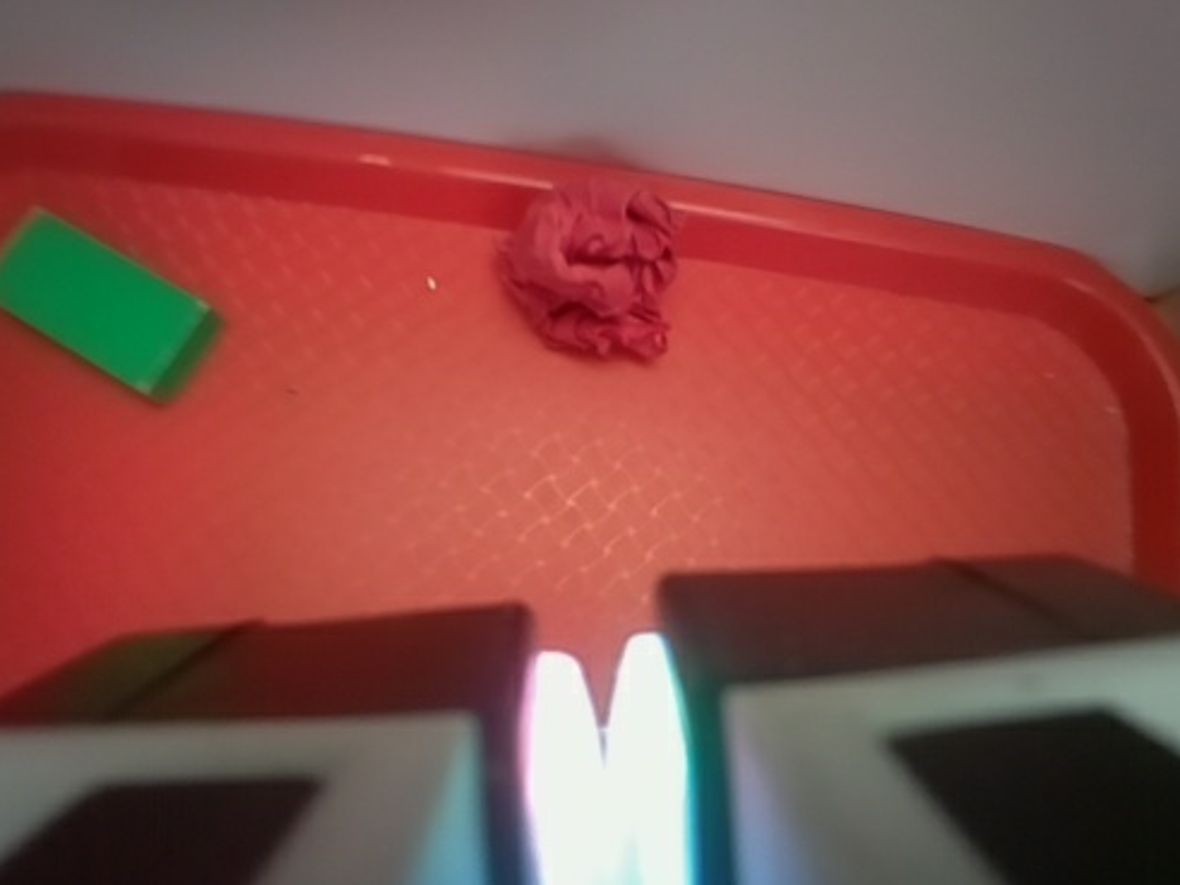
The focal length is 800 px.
depth at the green block - 0.20 metres
the green block physical width - 0.03 metres
